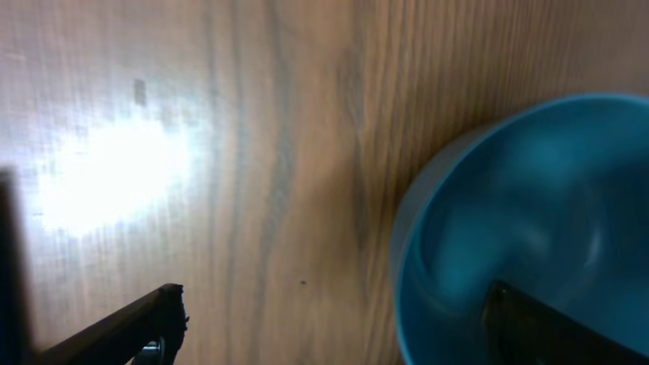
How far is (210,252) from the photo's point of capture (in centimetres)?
19.3

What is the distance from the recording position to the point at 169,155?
0.592ft

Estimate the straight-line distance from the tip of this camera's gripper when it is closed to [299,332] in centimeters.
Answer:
13.1

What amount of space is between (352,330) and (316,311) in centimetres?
2.7

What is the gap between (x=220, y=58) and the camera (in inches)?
6.85

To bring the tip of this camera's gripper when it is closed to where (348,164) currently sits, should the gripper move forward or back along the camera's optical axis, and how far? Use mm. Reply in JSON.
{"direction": "forward", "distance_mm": 97}

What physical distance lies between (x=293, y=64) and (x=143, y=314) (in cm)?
14.2

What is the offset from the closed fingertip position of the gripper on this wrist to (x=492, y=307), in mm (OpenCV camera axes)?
(47, 1, -4)

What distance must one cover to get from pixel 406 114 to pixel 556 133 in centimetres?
8.8

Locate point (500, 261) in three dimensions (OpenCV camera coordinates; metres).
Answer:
(0.114, 0.051, 0.215)

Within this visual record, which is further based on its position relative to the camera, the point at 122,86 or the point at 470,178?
the point at 470,178

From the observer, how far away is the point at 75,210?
18.0cm

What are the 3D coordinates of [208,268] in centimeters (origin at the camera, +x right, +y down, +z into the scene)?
(-7.0, 5.1, 19.5)

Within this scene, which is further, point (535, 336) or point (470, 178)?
point (470, 178)

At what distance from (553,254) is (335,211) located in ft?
0.491

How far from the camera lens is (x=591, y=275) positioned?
211 mm

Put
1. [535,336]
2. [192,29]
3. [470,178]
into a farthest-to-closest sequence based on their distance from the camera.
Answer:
[470,178] > [192,29] > [535,336]

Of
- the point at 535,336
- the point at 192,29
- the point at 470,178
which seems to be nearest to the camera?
the point at 535,336

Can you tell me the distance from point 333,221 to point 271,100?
0.257ft

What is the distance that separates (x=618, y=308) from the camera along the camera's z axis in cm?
19.3

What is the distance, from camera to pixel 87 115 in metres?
0.172

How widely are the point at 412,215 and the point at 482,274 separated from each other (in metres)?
0.099

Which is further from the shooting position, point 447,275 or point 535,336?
point 447,275

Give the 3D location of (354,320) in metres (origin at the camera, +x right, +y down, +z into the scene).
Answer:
(0.018, 0.089, 0.213)

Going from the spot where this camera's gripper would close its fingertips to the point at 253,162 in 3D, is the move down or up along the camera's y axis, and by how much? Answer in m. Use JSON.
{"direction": "up", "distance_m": 0.045}

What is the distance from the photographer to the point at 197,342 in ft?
0.667

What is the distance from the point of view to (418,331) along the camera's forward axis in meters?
0.172
